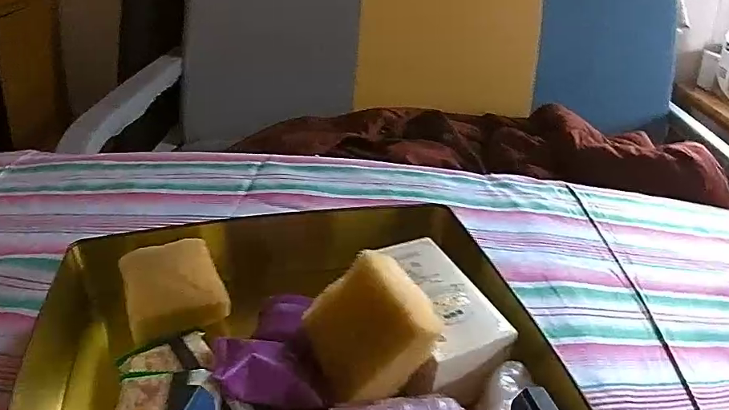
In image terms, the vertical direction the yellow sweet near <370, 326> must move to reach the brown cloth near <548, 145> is up.
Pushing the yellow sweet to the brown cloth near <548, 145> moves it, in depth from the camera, farther
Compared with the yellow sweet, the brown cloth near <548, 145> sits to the right in the photo.
